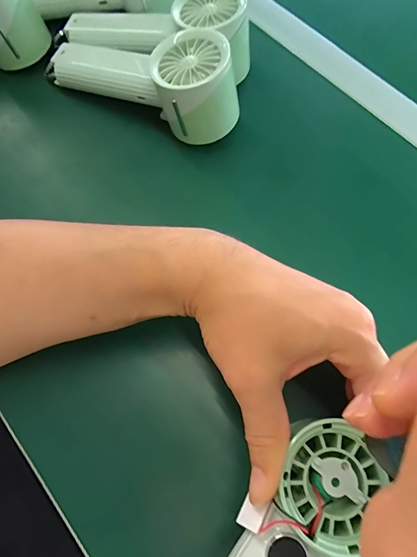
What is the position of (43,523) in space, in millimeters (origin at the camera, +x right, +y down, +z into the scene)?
(-192, 285, 440)

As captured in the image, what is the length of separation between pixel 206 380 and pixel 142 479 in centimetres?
9.6

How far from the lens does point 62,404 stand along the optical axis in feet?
0.933

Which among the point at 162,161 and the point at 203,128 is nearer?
the point at 203,128

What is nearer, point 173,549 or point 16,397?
point 16,397

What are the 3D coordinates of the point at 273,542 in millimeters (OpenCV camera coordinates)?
(33, 135, 193)

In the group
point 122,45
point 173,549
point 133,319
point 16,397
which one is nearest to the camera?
point 133,319

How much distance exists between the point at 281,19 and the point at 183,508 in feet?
1.396

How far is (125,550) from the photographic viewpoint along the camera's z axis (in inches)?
11.82

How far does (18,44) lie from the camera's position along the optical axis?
1.196ft

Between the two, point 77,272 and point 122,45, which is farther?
point 122,45

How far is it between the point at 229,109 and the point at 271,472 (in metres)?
0.260

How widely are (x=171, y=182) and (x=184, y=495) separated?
30.3 cm

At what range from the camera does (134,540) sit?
30.3 centimetres

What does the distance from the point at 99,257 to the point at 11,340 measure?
0.252ft

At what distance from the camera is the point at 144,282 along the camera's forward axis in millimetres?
207

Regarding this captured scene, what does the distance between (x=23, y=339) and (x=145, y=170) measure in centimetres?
23.0

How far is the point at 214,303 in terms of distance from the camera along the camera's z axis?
20.1 cm

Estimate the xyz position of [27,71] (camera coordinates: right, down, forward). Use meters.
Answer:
(-0.175, -0.200, 0.365)

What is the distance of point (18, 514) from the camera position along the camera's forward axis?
1.423ft

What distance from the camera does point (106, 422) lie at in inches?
11.83

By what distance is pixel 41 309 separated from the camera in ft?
0.699

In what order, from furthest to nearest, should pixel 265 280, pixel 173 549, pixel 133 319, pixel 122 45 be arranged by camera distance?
pixel 122 45 > pixel 173 549 > pixel 133 319 > pixel 265 280
